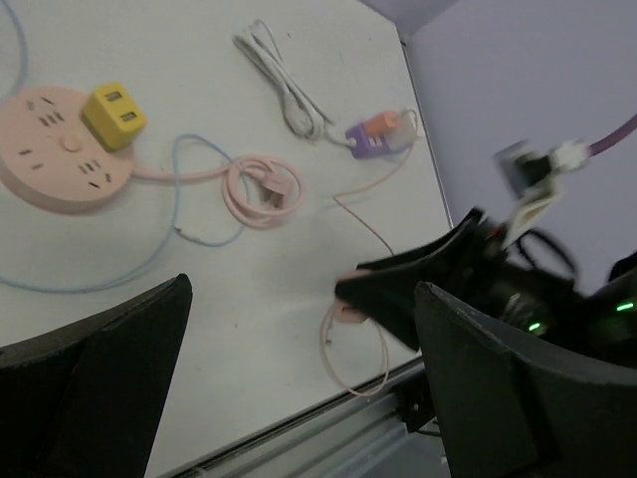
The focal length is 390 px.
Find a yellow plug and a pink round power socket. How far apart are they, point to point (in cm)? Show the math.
Yellow plug: pixel (111, 115), depth ≈ 30.0 cm
Pink round power socket: pixel (56, 166), depth ≈ 30.5 cm
Gap in the image plane ≈ 6.1 cm
Depth gap = 30.5 − 30.0 = 0.5 cm
Straight-line distance = √(gap in the image plane² + depth gap²) = √(6.1² + 0.5²) = 6.1 cm
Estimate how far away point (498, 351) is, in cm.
8.2
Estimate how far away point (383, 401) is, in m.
0.537
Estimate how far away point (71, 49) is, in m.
0.364
